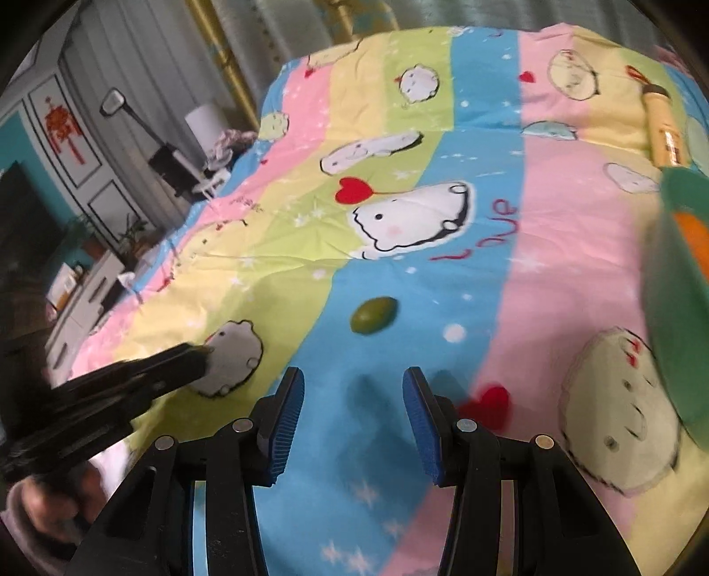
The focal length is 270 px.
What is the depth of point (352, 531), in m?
0.100
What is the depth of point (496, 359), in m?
0.131
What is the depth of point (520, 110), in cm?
29.6
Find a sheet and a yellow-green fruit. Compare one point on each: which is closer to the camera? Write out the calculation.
Sheet: pixel (473, 177), depth ≈ 23.5 cm
Yellow-green fruit: pixel (375, 314), depth ≈ 17.1 cm
Comparison: 17.1 < 23.5
Answer: yellow-green fruit
